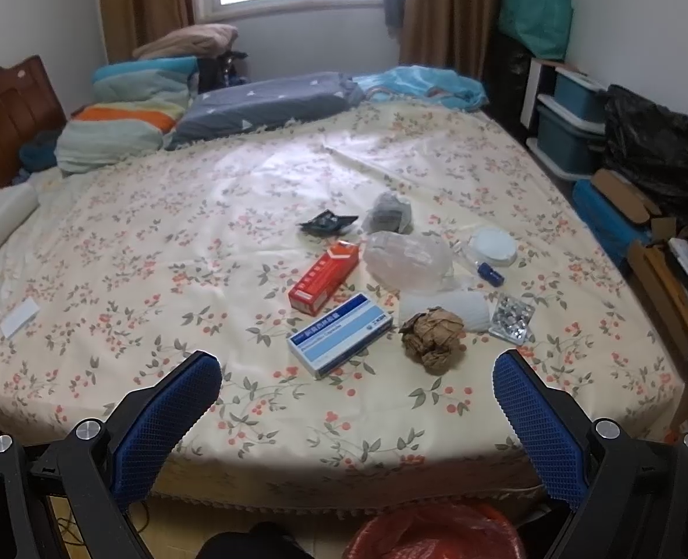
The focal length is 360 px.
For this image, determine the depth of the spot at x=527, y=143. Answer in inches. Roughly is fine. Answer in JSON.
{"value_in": 66}

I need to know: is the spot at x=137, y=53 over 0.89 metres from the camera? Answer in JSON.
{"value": true}

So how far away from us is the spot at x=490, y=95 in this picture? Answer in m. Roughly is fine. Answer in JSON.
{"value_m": 1.83}

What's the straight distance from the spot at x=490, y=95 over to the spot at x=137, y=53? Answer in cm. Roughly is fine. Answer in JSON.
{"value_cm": 202}

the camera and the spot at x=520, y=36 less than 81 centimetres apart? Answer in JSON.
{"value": false}

